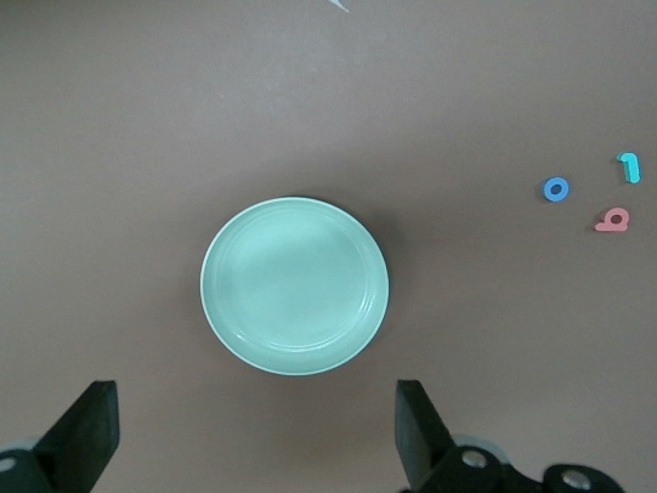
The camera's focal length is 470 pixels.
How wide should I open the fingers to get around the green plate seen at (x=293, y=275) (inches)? 7.7 in
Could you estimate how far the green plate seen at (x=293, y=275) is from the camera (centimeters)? 50.7 cm
